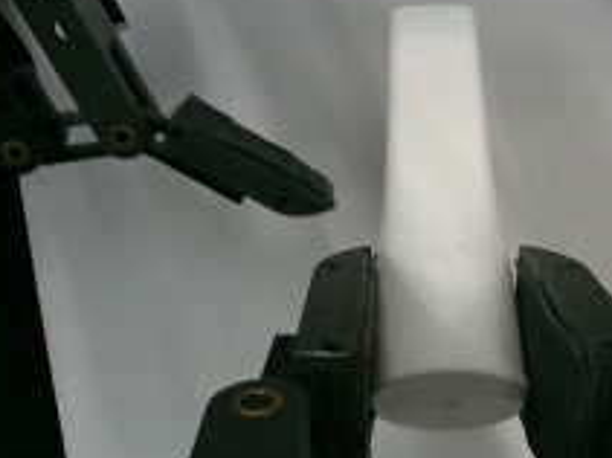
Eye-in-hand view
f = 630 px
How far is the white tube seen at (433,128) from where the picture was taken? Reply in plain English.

Around 10.1cm.

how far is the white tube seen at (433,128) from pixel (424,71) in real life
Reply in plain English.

That's roughly 1.8cm.

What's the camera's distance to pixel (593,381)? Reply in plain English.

The camera is 6.4cm from pixel (593,381).

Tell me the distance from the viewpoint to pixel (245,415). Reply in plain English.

Depth: 6.6cm.

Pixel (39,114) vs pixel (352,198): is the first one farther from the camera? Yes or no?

No.

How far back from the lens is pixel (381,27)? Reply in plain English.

22.7cm.

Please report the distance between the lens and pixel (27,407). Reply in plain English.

Its depth is about 24.0cm.

